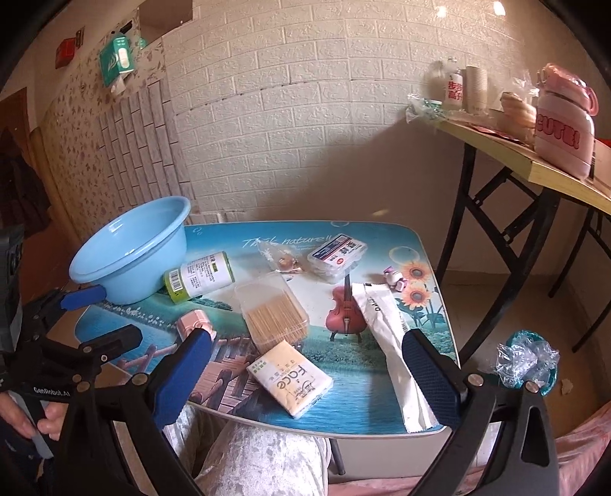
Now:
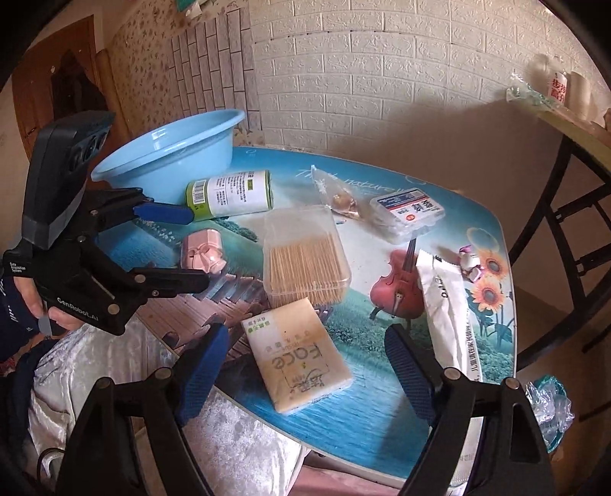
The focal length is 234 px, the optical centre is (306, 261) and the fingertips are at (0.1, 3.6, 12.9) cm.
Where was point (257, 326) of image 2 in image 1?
[259, 367]
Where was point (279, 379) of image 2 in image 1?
[285, 394]
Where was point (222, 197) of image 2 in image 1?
[195, 281]
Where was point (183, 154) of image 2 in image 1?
[153, 251]
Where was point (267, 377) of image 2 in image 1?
[277, 396]
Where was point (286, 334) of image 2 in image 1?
[279, 366]
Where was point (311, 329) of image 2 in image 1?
[294, 358]
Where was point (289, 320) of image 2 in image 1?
[278, 357]
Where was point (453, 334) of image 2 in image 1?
[390, 332]
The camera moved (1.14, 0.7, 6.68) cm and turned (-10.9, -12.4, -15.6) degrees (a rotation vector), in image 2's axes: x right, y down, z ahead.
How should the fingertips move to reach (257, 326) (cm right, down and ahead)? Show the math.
Match in image 1: (259, 367)
Lens distortion: too large to triangulate
Depth ≈ 13.0 cm
Right of the camera = (x − centre x) × depth ÷ focal length = (257 − 306) × 13.0 ÷ 234 = -2.7 cm
Down from the camera = (y − centre y) × depth ÷ focal length = (326 − 261) × 13.0 ÷ 234 = 3.6 cm
Offset = (right, down, depth) − fingertips = (-2.7, 3.6, 13.0) − (0.1, 3.6, 12.9) = (-2.8, 0.0, 0.1) cm
Is that point where the fingertips would close? maybe
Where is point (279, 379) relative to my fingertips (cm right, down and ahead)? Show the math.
Match in image 1: (285, 394)
Lens distortion: too large to triangulate
Depth ≈ 10.9 cm
Right of the camera ≈ -1.4 cm
Down from the camera ≈ 6.0 cm
Offset = (right, down, depth) − fingertips = (-1.4, 6.0, 10.9) − (0.1, 3.6, 12.9) = (-1.5, 2.4, -2.0) cm
Is that point where the fingertips would close? maybe
